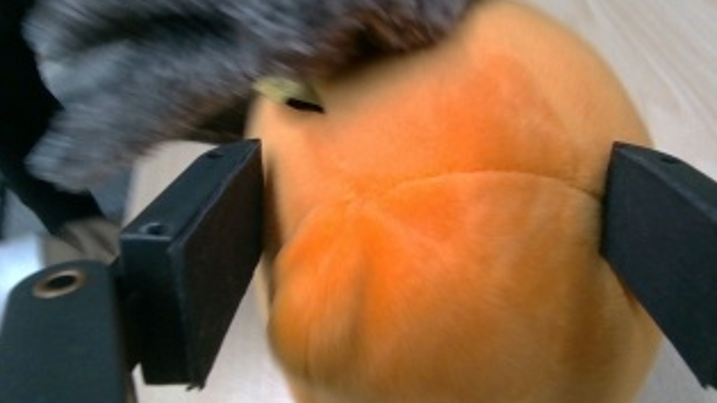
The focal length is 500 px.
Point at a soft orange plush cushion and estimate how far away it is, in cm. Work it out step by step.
Pixel: (454, 301)
Edge pixels: (270, 218), (599, 199)
Size in pixels = sqrt((599 - 270)^2 + (218 - 199)^2) = 330 px
True size ≈ 6.1 cm
Distance from the camera = focal length * true size / size in pixels = 500 * 6.1 / 330 = 9.2 cm
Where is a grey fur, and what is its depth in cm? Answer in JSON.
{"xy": [194, 21], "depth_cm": 11.4}
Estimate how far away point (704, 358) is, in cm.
6.8
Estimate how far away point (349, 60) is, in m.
0.107
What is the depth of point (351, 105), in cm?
10.8
